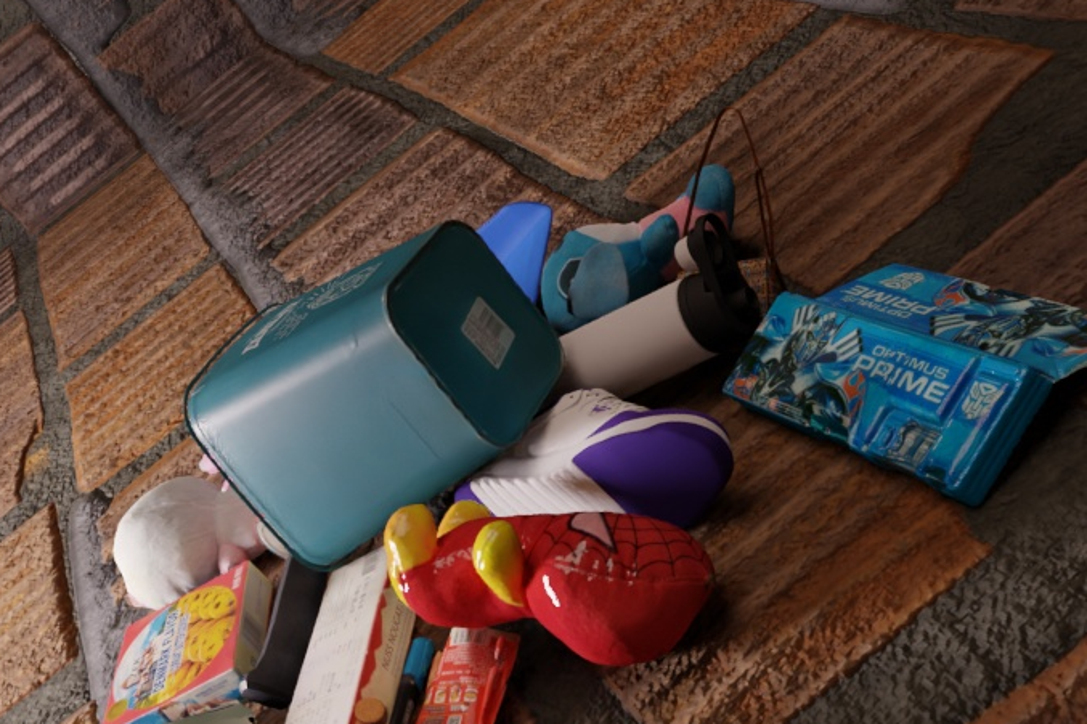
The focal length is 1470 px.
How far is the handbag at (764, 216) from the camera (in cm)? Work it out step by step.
Opposite edges: (722, 110), (766, 305)
True size ≈ 15.8 cm
Size in pixels = √((766 − 722)² + (305 − 110)²) = 200 px
Depth = focal length × true size / size in pixels = 1470 × 15.8 / 200 = 116.1 cm
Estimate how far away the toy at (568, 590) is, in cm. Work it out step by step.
Opposite edges: (387, 572), (710, 597)
True size ≈ 21.3 cm
Size in pixels = √((710 − 387)² + (597 − 572)²) = 324 px
Depth = focal length × true size / size in pixels = 1470 × 21.3 / 324 = 96.6 cm
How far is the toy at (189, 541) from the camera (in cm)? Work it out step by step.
Opposite edges: (125, 588), (256, 516)
True size ≈ 14.0 cm
Size in pixels = √((256 − 125)² + (588 − 516)²) = 149 px
Depth = focal length × true size / size in pixels = 1470 × 14.0 / 149 = 138.1 cm
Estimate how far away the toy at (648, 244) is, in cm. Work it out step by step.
Opposite edges: (538, 297), (734, 200)
True size ≈ 19.1 cm
Size in pixels = √((734 − 538)² + (297 − 200)²) = 219 px
Depth = focal length × true size / size in pixels = 1470 × 19.1 / 219 = 128.2 cm
